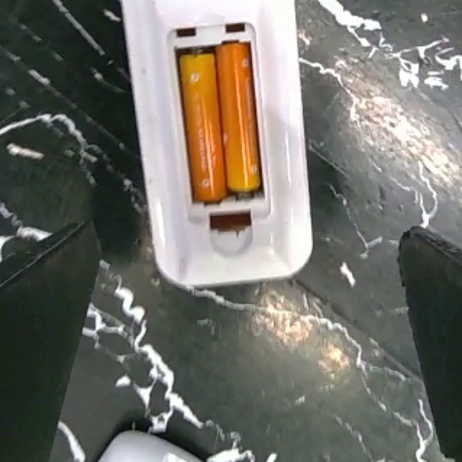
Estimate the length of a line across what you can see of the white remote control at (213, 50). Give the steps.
Actual size ≈ 4.7 cm
Edge pixels: (130, 60), (295, 42)
Size in pixels = sqrt((295 - 130)^2 + (60 - 42)^2) = 166 px
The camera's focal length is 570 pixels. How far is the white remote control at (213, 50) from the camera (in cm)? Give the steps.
Distance = focal length * actual size / size in pixels = 570 * 4.7 / 166 = 16.1 cm
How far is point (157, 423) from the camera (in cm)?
20.3
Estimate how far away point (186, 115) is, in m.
0.16
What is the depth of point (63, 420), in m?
0.20
